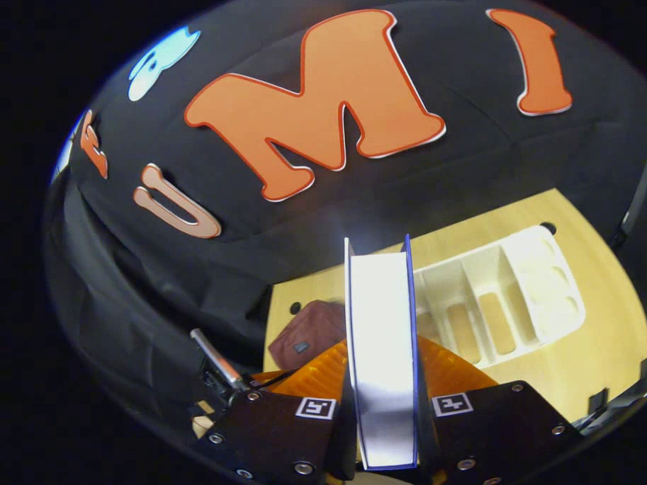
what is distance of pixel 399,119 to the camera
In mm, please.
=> approximately 288 mm
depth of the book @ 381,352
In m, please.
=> approximately 0.106 m
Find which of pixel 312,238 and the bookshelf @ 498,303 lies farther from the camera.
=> pixel 312,238
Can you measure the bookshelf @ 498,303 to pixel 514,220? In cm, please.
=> approximately 30.1 cm
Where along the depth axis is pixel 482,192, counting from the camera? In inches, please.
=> approximately 17.3 in
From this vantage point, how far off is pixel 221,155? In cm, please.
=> approximately 35.0 cm
